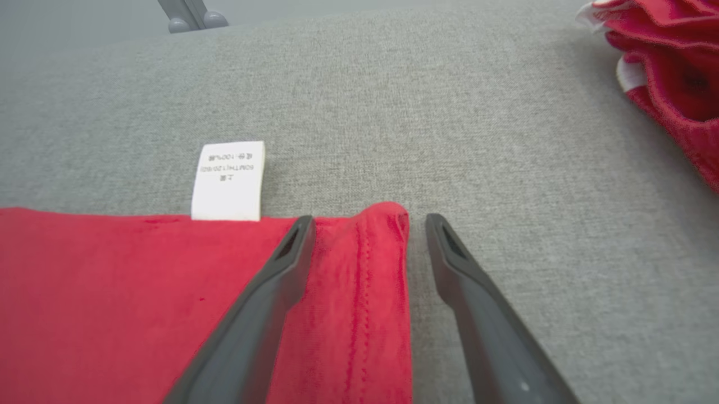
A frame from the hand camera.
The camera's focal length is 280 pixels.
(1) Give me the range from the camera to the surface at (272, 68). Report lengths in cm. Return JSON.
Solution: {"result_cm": 17.0}
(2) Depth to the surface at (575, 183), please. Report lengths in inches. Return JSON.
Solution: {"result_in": 4.5}
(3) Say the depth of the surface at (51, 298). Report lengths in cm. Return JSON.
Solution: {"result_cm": 10.0}
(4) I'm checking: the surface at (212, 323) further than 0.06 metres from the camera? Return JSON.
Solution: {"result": true}
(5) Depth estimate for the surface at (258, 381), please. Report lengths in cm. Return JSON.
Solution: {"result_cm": 6.2}
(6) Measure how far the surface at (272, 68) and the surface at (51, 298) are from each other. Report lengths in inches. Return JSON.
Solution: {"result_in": 6.0}
